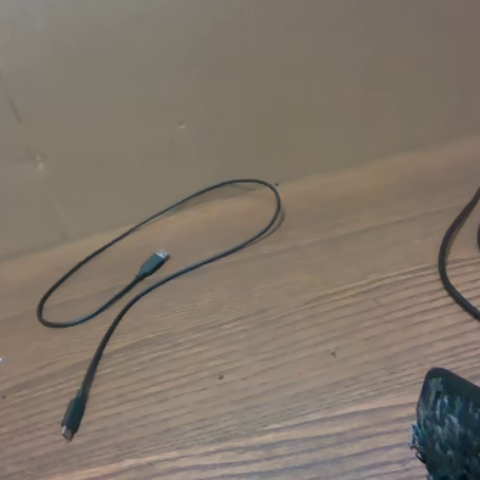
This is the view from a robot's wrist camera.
Query: Tell me whether the jaws would still fall short of the small plug located at 78,403 once pushed 4 inches along their axis.
[A] Yes [B] No
Result: A
Query: Robot, how far up or down in your own frame do you need to shift to line up with the small plug located at 78,403?
[A] up by 8.1 inches [B] down by 8.1 inches
Result: B
Query: Identify whether the small plug located at 78,403 is left or right of the gripper in the image.
[A] right [B] left
Result: B
